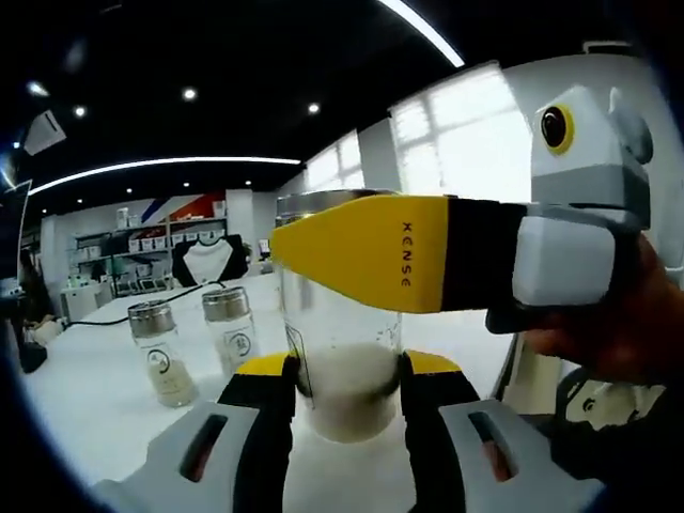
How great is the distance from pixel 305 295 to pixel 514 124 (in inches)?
98.85

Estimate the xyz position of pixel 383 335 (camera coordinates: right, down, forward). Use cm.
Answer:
(1.3, 3.0, 8.0)

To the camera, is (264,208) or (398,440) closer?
(398,440)

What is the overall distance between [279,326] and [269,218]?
5.294m

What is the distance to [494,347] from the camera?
0.173m

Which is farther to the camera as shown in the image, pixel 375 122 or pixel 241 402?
pixel 375 122

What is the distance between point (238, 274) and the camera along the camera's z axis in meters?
1.108

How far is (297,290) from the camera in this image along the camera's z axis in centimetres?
7.7

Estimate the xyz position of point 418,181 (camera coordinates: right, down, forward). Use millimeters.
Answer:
(821, -873, 2484)

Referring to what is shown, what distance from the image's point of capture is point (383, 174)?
2.836 m

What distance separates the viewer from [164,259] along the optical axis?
3460mm

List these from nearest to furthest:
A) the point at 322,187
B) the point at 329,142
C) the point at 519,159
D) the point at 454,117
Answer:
the point at 519,159 < the point at 454,117 < the point at 329,142 < the point at 322,187

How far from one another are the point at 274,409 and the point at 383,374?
0.045 meters

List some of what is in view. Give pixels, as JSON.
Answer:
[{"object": "clear glass seasoning bottle", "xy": [347, 398]}, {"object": "white table", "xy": [87, 395]}]

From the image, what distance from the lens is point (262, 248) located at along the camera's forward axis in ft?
10.404

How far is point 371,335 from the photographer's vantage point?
77 millimetres

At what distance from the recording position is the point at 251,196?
500.3 cm

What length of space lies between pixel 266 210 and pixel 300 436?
5597 mm
